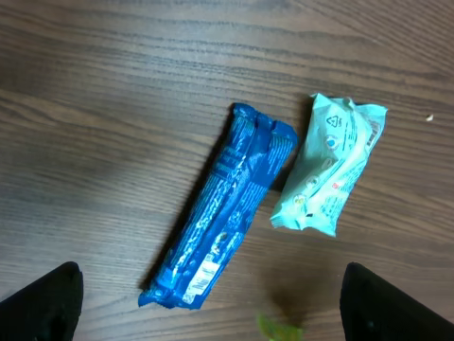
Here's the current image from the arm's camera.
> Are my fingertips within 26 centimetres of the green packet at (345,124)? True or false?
true
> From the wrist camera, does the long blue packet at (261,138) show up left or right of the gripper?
right
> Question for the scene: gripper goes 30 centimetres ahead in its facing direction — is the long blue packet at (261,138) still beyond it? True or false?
false
